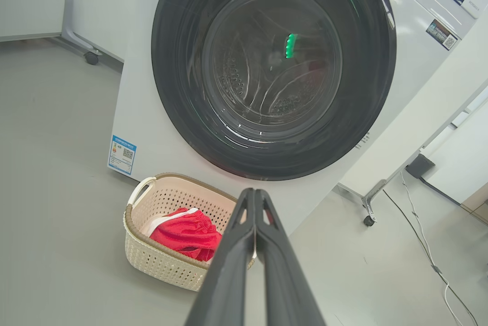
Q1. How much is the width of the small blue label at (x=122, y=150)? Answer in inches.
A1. About 2.6 in.

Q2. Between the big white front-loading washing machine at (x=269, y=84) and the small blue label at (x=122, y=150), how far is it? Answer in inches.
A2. About 16.2 in.

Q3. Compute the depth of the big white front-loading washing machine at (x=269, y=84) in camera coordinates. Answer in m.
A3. About 0.475 m.

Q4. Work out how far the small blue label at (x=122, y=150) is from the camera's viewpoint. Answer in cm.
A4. About 56.5 cm.

